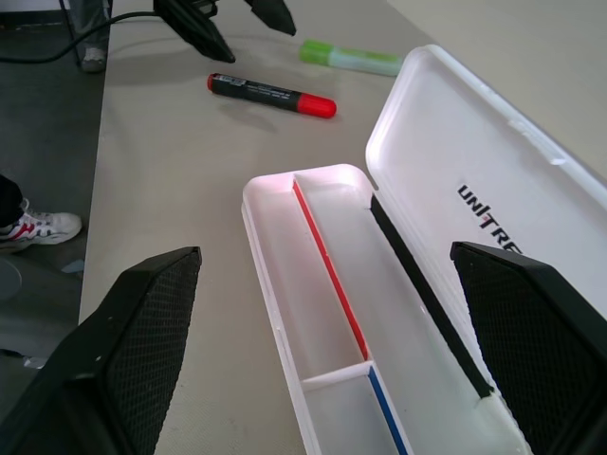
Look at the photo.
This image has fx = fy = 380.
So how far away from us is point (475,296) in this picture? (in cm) It's about 9.0 centimetres away.
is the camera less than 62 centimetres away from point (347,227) Yes
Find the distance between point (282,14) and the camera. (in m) Looks like 0.277 metres.
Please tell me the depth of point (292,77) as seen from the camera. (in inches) That's 16.0 inches.
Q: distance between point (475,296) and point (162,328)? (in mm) approx 72 millimetres
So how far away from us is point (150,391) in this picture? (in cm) I'd say 6.8 centimetres.
